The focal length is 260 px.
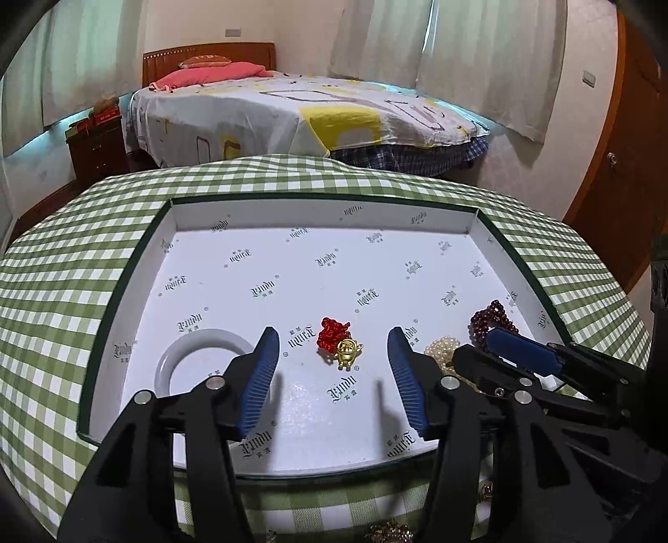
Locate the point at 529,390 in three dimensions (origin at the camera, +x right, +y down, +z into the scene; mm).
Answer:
(72, 44, 66)

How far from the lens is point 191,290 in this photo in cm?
17.0

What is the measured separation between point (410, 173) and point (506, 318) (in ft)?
2.288

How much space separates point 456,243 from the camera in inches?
10.10

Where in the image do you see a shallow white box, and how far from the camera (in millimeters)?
(317, 217), 238 millimeters

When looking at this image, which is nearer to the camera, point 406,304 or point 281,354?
point 281,354

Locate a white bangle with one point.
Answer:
(201, 355)

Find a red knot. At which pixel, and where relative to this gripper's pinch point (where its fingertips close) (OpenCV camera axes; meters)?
(331, 336), offset (-0.001, 0.004, 0.017)

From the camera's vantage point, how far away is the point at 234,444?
0.341 ft

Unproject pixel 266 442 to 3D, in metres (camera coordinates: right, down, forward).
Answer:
(-0.035, 0.090, 0.108)

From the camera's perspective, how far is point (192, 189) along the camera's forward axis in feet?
0.899

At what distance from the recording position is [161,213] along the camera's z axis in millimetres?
184

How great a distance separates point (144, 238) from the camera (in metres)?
0.159

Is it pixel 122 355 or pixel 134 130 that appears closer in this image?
pixel 122 355

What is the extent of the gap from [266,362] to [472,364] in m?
0.102

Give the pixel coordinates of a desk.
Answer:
(50, 259)

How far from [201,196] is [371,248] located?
16.4 cm

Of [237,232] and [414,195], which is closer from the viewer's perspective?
[237,232]

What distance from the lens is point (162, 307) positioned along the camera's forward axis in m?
0.155

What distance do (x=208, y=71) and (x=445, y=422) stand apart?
7.038 feet

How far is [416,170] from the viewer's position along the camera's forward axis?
0.789 m
